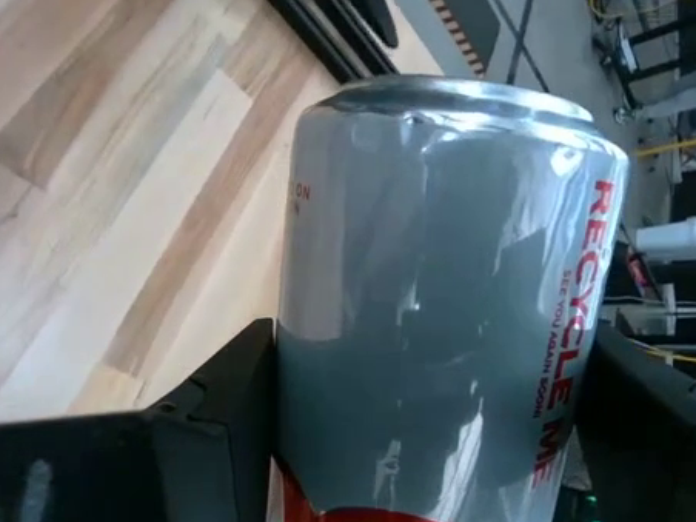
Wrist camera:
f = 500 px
What's the distance from my viewpoint to pixel <399, 97>?
A) 74 mm
B) 38 mm
Answer: A
Find the distance between pixel <147, 487> and pixel <185, 107>.
A) 431 mm
B) 664 mm
Answer: A
What's the distance from my viewpoint to pixel <147, 236>?
A) 402 mm
B) 607 mm
C) 266 mm
Answer: A
What's the distance from my viewpoint to pixel <13, 256>?
A) 336 mm
B) 697 mm
Answer: A
Next: pixel <185, 107> or pixel <147, 487>, which is closer to the camera?
A) pixel <185, 107>
B) pixel <147, 487>
Answer: B
Relative to the camera, is pixel <33, 287> farther off than pixel <511, 182>?
A) Yes
B) No
Answer: A
